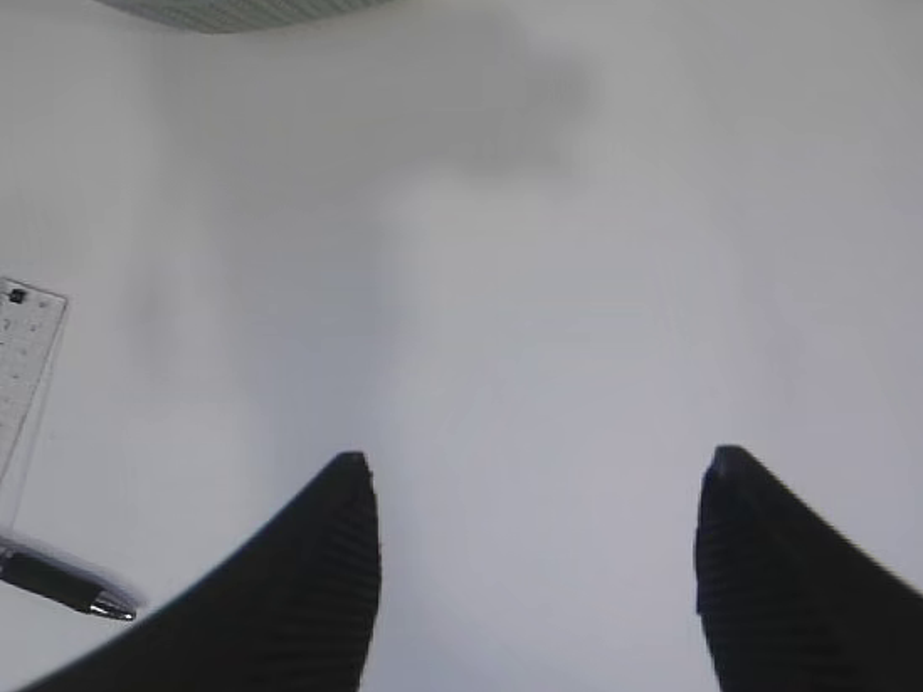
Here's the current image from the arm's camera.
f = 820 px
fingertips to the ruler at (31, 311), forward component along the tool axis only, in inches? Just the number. 8.2
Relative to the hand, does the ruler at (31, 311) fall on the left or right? left
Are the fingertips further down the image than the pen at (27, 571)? no
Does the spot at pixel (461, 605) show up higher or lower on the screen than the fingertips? lower
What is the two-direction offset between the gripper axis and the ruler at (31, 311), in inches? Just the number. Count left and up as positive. [7.8, -2.7]
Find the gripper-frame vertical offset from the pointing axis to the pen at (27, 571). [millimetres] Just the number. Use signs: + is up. -163
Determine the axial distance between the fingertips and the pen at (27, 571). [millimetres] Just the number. 163
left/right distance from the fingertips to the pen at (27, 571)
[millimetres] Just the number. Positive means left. 199
